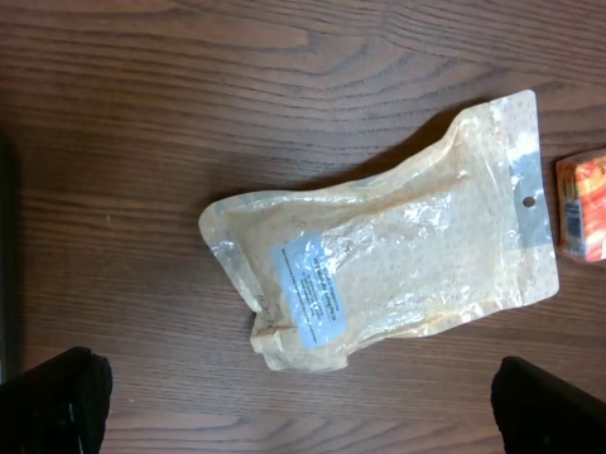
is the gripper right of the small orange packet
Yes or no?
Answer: no
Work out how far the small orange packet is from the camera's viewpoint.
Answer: ~0.28 m
